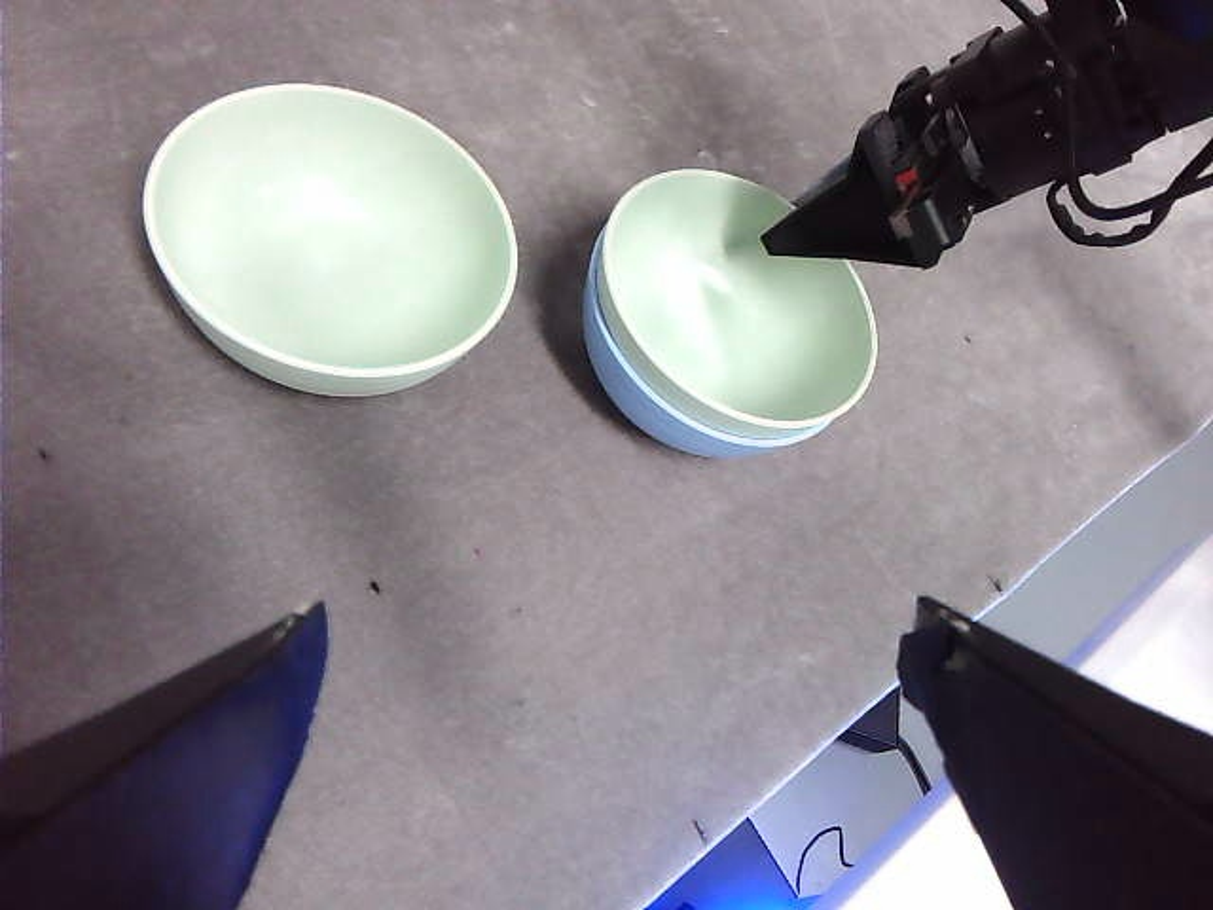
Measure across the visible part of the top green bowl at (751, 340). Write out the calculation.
True size ≈ 13.8 cm
Opposite edges: (624, 198), (840, 413)
Apparent size = √((840 - 624)² + (413 - 198)²) = 305 px
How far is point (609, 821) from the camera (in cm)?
33.2
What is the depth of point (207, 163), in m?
0.338
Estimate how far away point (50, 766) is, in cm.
7.0
